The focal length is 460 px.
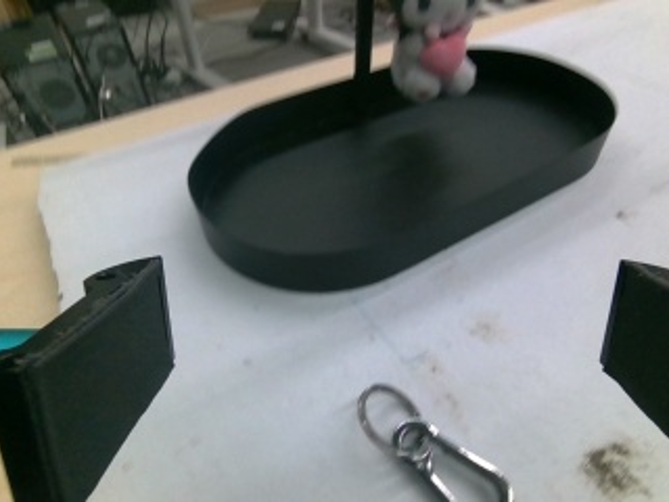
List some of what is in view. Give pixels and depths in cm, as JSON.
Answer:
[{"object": "tray", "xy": [398, 178], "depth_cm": 30.3}, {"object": "clasp", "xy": [427, 454], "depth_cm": 17.8}]

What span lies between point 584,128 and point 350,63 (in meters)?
0.242

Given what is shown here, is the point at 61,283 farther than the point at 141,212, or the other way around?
the point at 141,212

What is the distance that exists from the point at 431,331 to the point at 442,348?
0.010 meters

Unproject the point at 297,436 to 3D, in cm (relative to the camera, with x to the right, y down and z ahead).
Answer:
(-1.5, 7.6, 18.7)

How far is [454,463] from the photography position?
17.6 cm

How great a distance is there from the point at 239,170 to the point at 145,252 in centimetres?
8.3

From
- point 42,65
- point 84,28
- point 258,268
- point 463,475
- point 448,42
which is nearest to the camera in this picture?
point 463,475

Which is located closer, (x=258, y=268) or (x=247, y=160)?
(x=258, y=268)

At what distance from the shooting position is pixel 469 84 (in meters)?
0.306

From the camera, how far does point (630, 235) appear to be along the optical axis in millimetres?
258

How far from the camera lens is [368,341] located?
21.6cm

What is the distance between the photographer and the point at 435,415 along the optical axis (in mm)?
190

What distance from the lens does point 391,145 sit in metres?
0.330

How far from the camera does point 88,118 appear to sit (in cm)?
130.0

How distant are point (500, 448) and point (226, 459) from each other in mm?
110

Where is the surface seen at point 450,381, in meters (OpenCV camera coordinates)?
(0.052, 0.058, 0.200)

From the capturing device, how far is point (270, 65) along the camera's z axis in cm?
190.4
